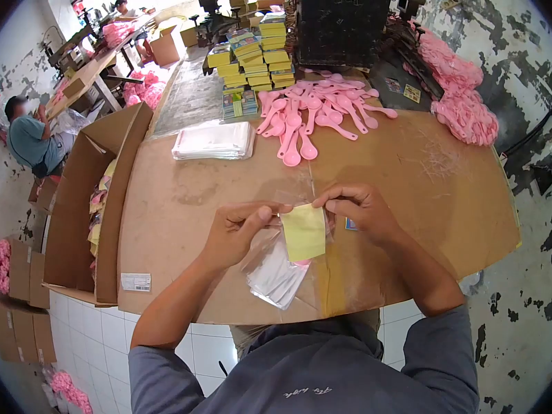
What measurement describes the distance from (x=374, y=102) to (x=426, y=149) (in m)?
0.20

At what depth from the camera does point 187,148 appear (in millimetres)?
444

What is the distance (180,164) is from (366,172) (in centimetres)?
42.5

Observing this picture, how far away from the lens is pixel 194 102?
22.05 inches

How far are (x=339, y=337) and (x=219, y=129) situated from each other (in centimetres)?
54.1

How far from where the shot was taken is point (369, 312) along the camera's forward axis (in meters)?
0.49

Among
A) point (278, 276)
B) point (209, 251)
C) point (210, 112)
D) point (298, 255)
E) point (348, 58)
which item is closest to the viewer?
point (209, 251)

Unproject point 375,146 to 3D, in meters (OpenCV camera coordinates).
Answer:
(0.234, -0.142, 0.448)

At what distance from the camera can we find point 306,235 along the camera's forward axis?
303 mm

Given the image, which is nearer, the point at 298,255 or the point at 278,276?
the point at 298,255

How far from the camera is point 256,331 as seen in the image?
47.5 centimetres

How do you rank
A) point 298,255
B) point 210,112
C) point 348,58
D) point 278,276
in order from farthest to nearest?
1. point 210,112
2. point 348,58
3. point 278,276
4. point 298,255

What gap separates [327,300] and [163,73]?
2646 millimetres

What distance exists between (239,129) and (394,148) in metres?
0.37

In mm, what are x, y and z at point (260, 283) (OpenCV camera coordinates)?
(-27, 135, 357)

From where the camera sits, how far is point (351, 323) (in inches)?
17.83

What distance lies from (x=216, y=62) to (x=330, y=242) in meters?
0.51

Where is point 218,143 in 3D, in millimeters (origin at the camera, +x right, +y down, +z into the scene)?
(-126, -139, 440)

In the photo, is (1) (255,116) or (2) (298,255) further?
(1) (255,116)

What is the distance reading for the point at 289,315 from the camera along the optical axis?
1.108 feet

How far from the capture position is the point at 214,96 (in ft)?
1.85

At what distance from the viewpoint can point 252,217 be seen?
25.4cm

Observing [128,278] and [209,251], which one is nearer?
[209,251]
